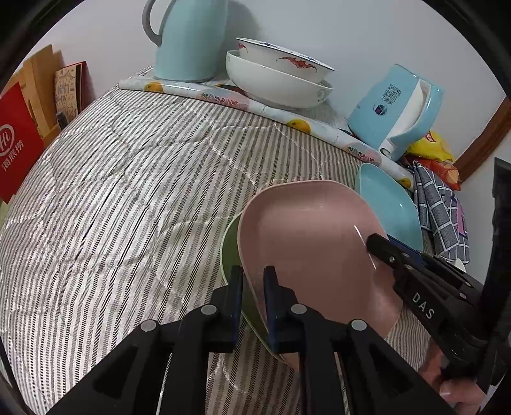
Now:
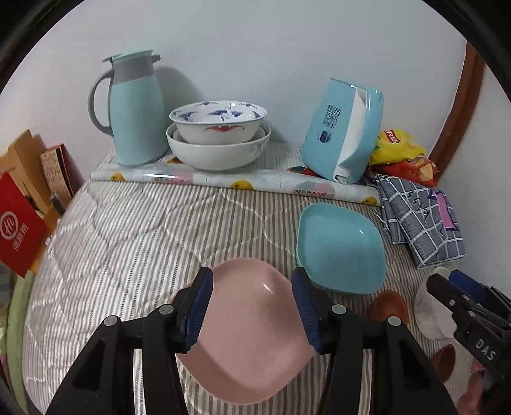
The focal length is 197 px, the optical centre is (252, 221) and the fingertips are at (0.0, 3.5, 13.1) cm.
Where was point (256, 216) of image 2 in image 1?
[312, 158]
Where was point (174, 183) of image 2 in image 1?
[223, 103]
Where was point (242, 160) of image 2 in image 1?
[305, 101]
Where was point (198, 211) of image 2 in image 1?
[252, 135]
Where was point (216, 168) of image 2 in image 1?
[276, 101]
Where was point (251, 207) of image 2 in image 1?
[307, 149]
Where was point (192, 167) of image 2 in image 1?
[247, 94]
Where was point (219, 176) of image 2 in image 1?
[278, 110]
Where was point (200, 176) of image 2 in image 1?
[257, 103]
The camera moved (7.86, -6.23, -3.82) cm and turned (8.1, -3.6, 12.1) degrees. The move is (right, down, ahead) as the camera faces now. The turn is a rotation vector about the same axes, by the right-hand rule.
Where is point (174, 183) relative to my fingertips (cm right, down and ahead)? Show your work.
Match in image 1: (223, 103)
Lens distortion: large, but it mostly cancels out here
Corrected for the turn = (223, 103) rotated by (-8.1, 3.6, -12.1) degrees = (218, 145)
Disparity in x = 218 − 174 = 44 px
Pixels from centre = 218 − 252 = -34 px
Depth = (focal length × move right − pixels from centre × move ahead) / disparity = (197 × 7.86 − (-34) × (-3.82)) / 44 = (1548.42 − 129.88) / 44 = 1418.54 / 44 = 32.2 cm
Right of the camera ≈ -13.8 cm
Down from the camera ≈ -6.9 cm
Offset = (right, down, depth) − fingertips = (-13.8, -6.9, 32.2) − (0.0, 3.5, 13.1) = (-13.8, -10.4, 19.1) cm
Is that point where the fingertips would close? no
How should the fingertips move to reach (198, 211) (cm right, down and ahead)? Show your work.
Match in image 1: (252, 135)
Lens distortion: small
Corrected for the turn = (252, 135) rotated by (-8.1, 3.6, -12.1) degrees = (250, 167)
Disparity in x = 250 − 198 = 52 px
Pixels from centre = 250 − 252 = -2 px
Depth = (focal length × move right − pixels from centre × move ahead) / disparity = (197 × 7.86 − (-2) × (-3.82)) / 52 = (1548.42 − 7.64) / 52 = 1540.78 / 52 = 29.6 cm
Right of the camera ≈ -8.3 cm
Down from the camera ≈ -1.7 cm
Offset = (right, down, depth) − fingertips = (-8.3, -1.7, 29.6) − (0.0, 3.5, 13.1) = (-8.3, -5.2, 16.5) cm
Is that point where the fingertips would close? no
